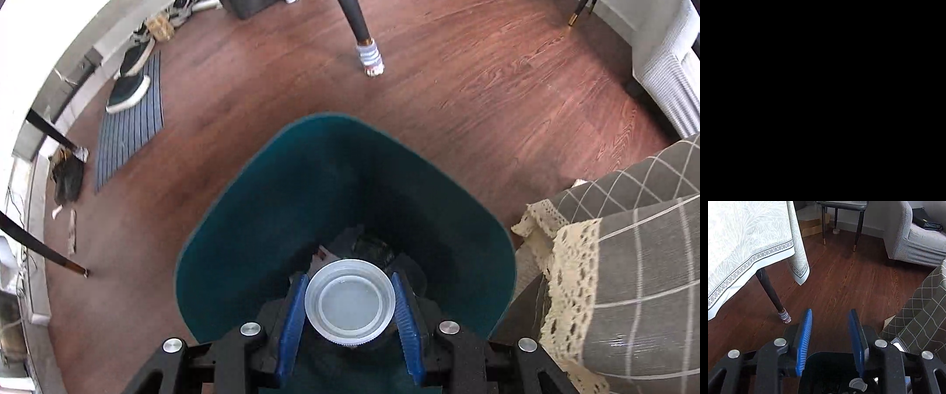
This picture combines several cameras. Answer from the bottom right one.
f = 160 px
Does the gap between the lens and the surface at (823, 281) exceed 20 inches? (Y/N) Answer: Y
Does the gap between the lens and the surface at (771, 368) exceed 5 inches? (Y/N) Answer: N
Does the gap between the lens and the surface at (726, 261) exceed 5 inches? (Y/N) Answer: Y
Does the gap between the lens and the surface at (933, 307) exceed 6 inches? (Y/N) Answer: Y
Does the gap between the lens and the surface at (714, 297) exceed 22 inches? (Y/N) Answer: N
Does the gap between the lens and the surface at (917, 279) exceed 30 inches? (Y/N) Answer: Y
